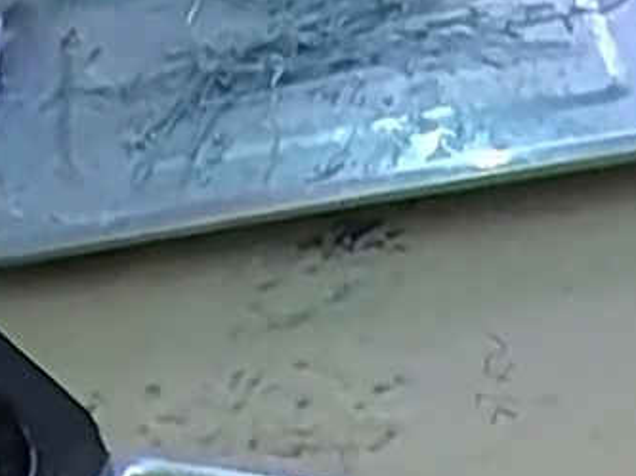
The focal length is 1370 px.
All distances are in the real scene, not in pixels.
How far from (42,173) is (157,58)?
2.67 inches

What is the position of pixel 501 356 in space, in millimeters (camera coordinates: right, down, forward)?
(55, 36, 412)

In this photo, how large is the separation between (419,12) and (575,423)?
0.663 ft

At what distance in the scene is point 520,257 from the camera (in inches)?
17.30

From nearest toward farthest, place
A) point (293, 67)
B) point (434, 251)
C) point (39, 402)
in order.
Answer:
1. point (39, 402)
2. point (434, 251)
3. point (293, 67)

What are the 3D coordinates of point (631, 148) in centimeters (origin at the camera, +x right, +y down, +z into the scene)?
(10.5, -3.0, 45.7)

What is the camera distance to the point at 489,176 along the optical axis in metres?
0.453

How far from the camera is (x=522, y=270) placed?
0.435 m

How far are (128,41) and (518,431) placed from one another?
245 mm

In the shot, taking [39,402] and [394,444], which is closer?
[39,402]

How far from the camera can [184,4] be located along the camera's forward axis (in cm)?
56.0

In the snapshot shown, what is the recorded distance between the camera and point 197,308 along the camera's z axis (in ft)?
1.462

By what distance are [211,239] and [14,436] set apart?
13.0cm

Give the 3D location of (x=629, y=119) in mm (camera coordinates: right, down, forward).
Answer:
(109, -41, 475)

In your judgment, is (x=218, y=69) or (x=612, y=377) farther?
(x=218, y=69)

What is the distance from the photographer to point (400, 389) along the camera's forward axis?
410 mm

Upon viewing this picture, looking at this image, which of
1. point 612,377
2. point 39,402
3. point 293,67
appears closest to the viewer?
point 39,402

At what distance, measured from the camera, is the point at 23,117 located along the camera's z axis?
1.725 feet

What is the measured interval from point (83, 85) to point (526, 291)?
0.667 ft

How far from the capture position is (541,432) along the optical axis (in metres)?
0.392

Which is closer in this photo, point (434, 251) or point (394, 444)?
point (394, 444)

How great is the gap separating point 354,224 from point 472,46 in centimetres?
10.2

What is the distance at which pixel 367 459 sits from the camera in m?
0.394
